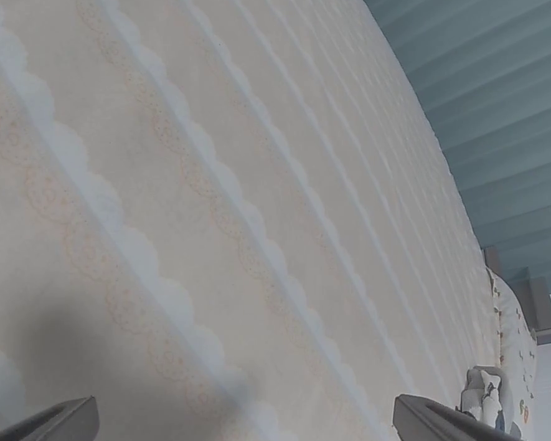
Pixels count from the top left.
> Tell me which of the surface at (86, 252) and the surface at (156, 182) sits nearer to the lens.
the surface at (86, 252)
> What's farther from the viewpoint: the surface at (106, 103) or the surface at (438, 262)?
the surface at (438, 262)
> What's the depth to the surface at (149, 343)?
12.7 cm
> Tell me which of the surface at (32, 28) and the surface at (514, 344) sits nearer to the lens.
the surface at (32, 28)
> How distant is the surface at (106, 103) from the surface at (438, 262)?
56.1 cm
